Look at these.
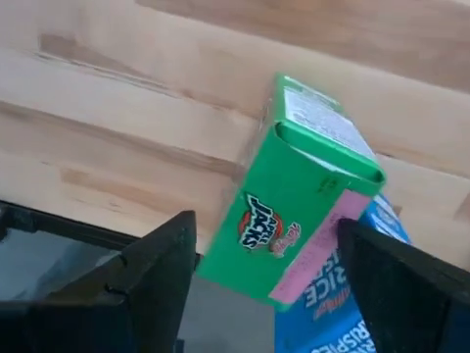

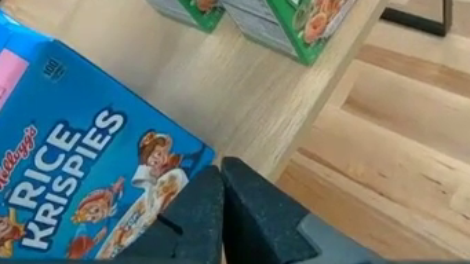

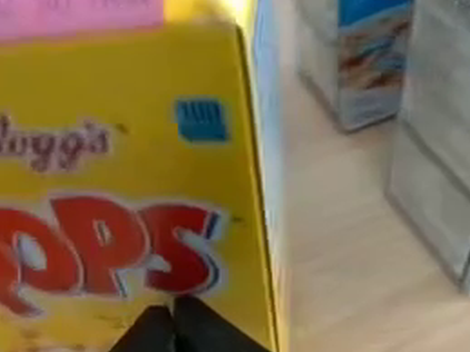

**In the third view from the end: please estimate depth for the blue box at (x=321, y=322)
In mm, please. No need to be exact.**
142 millimetres

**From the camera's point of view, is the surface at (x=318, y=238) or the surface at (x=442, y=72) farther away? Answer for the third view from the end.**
the surface at (x=442, y=72)

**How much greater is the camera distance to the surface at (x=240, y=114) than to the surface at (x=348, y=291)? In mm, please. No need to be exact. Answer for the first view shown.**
80 millimetres

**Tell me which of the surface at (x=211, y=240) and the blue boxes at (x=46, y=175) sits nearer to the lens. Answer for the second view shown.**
the surface at (x=211, y=240)

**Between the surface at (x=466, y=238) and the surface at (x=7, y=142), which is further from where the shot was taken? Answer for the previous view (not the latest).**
the surface at (x=466, y=238)

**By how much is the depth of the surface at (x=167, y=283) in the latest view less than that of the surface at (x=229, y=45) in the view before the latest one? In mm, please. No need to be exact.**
140 millimetres

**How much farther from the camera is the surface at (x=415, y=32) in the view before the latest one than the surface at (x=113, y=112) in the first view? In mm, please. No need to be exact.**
135 millimetres

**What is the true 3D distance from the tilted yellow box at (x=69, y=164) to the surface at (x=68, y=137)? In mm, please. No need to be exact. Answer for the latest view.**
5 millimetres

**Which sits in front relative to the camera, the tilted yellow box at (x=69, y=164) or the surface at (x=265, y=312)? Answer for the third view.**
the tilted yellow box at (x=69, y=164)

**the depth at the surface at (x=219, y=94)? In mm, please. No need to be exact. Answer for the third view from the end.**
216 millimetres

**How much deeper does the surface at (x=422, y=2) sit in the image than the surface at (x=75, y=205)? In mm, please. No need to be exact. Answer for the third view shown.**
57 millimetres

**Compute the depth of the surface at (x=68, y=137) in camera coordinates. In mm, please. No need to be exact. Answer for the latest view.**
81 millimetres

